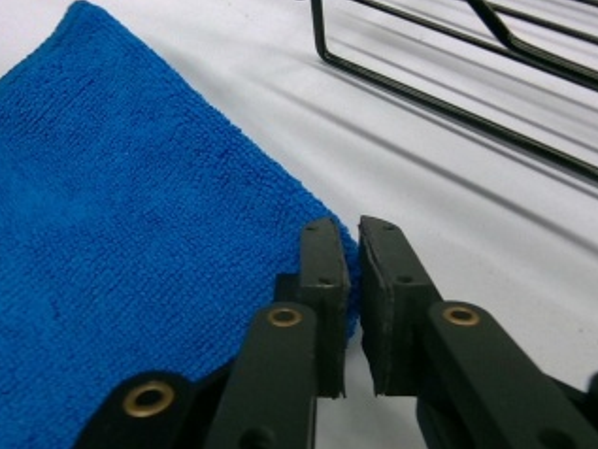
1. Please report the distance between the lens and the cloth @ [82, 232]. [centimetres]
12.7cm or so.
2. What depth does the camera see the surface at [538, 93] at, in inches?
It's about 6.1in away.
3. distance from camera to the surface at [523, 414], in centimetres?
About 4.8cm from the camera.
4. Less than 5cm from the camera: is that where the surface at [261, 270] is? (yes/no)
No
